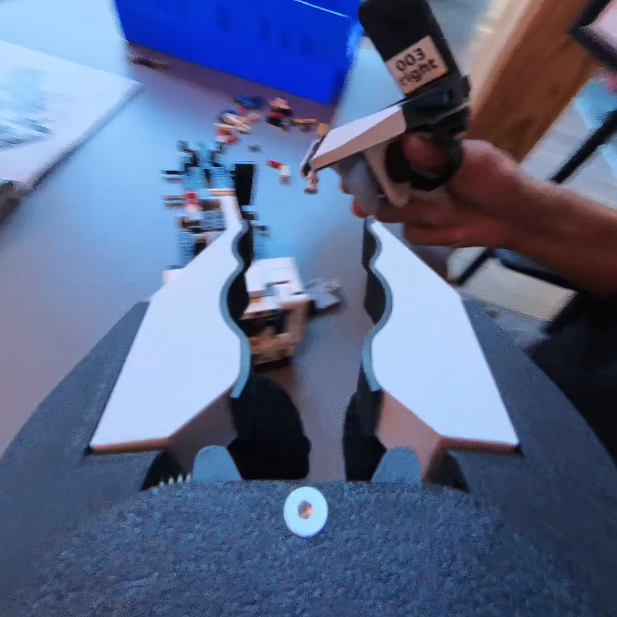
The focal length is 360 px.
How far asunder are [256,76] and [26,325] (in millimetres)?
370

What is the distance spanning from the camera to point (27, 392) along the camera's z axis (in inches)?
8.11

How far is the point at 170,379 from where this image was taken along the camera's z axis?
0.08 metres

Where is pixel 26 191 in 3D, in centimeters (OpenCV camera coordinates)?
(-21.8, -9.4, 26.7)

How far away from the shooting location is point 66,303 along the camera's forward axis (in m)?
0.23

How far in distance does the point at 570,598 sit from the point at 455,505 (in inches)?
0.56

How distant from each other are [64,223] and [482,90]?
0.78 metres

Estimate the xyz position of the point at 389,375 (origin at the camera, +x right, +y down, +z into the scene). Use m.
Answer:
(0.017, 0.013, 0.076)

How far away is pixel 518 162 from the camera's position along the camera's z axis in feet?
2.52

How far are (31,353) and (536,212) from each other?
36.7 cm

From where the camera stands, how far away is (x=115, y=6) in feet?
1.21

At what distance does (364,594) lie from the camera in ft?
0.16

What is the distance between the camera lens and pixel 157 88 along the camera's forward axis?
366mm

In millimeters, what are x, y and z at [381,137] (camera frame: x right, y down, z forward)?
(41, -99, 190)

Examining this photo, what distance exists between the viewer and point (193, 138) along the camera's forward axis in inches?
13.31

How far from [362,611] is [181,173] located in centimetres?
32.6

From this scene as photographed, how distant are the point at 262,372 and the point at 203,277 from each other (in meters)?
0.15

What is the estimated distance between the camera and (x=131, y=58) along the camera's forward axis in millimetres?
379
